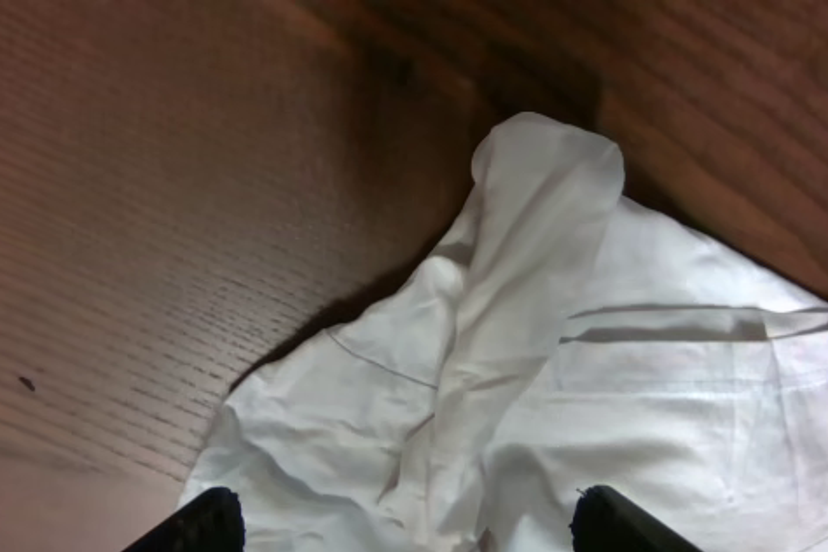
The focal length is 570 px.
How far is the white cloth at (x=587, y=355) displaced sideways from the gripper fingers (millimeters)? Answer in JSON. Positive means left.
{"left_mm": -66}
